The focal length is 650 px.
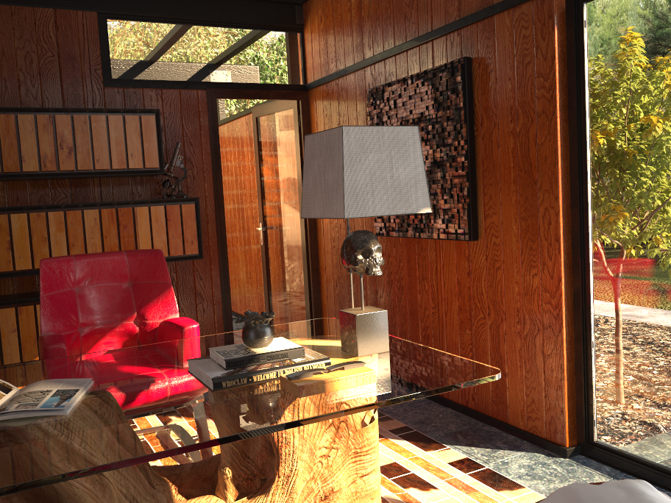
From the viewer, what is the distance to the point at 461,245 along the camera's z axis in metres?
3.28

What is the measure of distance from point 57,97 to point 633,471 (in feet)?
12.0

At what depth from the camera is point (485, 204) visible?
3088 millimetres

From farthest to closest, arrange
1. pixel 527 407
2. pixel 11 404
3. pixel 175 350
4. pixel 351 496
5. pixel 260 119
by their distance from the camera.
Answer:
pixel 260 119, pixel 527 407, pixel 175 350, pixel 351 496, pixel 11 404

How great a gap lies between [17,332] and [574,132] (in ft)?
10.1

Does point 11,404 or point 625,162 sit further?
point 625,162

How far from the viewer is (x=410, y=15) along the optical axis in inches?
138

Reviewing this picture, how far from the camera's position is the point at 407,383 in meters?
1.80

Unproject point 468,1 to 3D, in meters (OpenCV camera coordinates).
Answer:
(0.63, -1.18, 3.07)

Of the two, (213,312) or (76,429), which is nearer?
(76,429)

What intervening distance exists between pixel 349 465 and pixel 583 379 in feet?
3.84

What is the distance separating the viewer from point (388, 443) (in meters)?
3.03

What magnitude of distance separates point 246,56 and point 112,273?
2045mm

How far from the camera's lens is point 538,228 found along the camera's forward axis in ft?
9.18

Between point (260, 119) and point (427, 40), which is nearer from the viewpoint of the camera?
point (427, 40)

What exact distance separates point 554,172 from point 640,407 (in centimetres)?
99

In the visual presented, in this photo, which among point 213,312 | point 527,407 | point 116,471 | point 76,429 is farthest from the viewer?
point 213,312

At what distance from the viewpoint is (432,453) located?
2.89 m

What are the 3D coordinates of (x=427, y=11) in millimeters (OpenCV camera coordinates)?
(473, -1241, 3364)

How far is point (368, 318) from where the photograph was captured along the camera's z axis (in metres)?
2.13

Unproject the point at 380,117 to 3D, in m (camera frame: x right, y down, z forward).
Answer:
(0.26, -0.77, 3.73)

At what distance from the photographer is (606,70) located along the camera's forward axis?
8.24 feet

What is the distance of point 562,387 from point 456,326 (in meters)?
0.73
